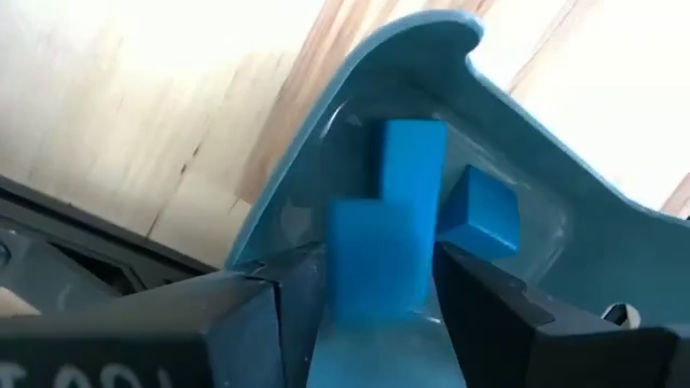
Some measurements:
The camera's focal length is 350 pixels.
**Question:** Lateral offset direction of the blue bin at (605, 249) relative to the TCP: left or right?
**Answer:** Right.

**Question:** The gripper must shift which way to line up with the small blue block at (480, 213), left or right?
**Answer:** Right.

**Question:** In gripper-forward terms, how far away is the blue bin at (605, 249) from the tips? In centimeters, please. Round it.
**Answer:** 3 cm.

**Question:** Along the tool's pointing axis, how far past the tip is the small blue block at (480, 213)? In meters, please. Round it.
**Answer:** 0.03 m.

